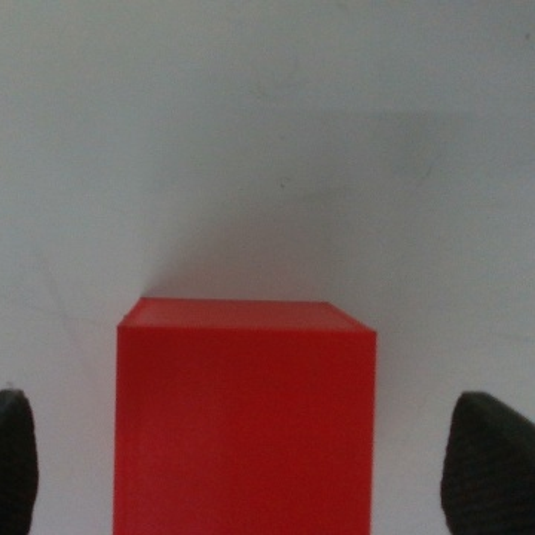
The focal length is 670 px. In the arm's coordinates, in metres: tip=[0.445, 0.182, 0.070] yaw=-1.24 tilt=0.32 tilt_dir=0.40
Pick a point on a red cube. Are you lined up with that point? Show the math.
Red cube: at (247, 372)
Going straight down, the gripper lands at: (237, 425)
Gap right in the image ≈ 0.002 m
Gap up in the image ≈ 0.010 m
Image right, in the arm's axes = (cos(yaw), sin(yaw)) = (cos(-1.24), sin(-1.24)) = (0.325, -0.946)
Image up, in the arm's axes = (-sin(yaw), cos(yaw)) = (0.946, 0.325)
Move = gap right * image right + gap up * image up = 0.002 * (0.325, -0.946) + 0.010 * (0.946, 0.325) = (0.010, 0.001) m
New position = tip + move = (0.445, 0.182) + (0.010, 0.001) = (0.455, 0.183) m
Length of the move = sqrt(0.010^2 + 0.001^2) = 0.010 m
Lined up (within 0.02 m)? 0.010 < 0.02, so yes
